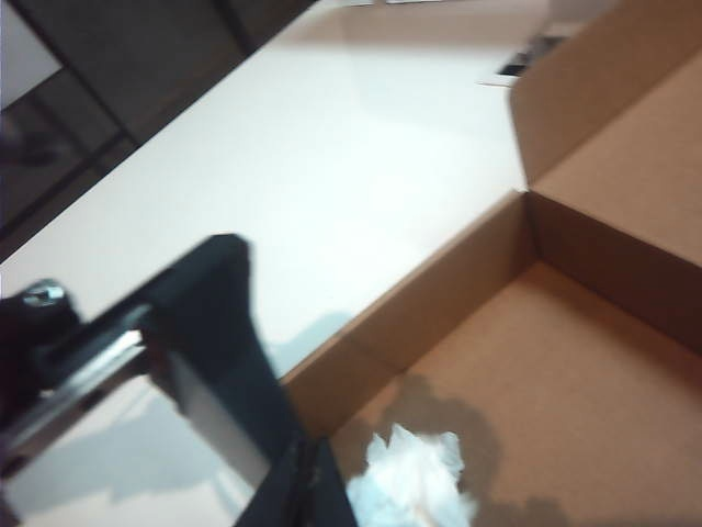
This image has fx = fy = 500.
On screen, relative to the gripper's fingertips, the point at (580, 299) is higher.
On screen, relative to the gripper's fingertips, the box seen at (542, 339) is higher.
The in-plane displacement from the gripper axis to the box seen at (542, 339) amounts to 0.109 m right and 0.102 m down.
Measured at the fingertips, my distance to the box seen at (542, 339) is 0.216 m.
